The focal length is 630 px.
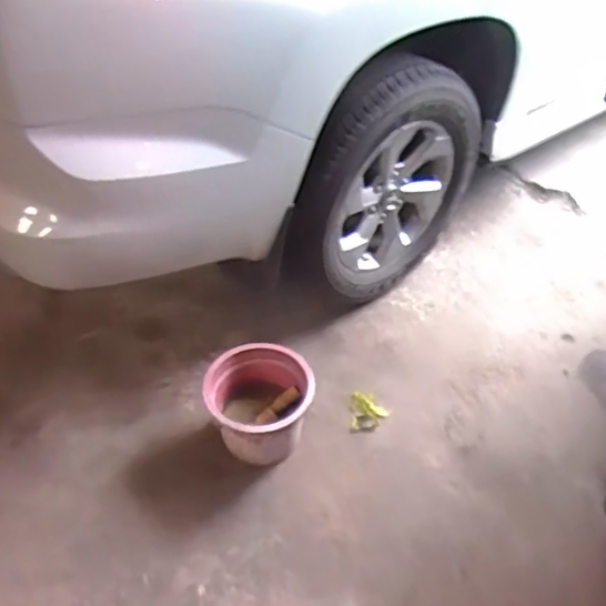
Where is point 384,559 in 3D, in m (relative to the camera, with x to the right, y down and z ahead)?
(0.186, 0.585, 1.443)

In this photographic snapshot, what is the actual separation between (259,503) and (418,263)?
937 mm

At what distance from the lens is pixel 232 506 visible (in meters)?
1.51

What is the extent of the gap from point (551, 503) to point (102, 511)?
1.09 metres

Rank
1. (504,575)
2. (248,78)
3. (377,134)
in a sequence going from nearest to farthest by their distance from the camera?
1. (248,78)
2. (504,575)
3. (377,134)

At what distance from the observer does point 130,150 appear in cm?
113.0

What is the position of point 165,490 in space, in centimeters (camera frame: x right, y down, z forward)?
(-33.5, 45.7, 155.0)

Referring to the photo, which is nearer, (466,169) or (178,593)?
(178,593)

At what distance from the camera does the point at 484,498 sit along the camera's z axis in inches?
61.51

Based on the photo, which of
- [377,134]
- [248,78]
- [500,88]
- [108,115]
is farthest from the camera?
[500,88]

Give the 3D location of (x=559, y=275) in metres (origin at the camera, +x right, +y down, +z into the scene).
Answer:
(0.832, -0.088, 2.053)

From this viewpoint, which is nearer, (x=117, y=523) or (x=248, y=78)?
(x=248, y=78)

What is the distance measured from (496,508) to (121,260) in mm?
1054

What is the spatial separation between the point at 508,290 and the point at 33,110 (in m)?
1.50

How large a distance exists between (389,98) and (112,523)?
3.957ft

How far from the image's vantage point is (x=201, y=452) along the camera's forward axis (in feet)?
5.24

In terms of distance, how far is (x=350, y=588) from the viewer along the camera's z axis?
4.585 feet

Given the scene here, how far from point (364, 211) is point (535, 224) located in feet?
2.66

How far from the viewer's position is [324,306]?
1973 millimetres

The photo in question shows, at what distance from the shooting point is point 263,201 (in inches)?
52.83

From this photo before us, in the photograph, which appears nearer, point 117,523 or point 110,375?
point 117,523

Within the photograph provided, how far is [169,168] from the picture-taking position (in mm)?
1195

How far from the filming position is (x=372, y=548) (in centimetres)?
145.9
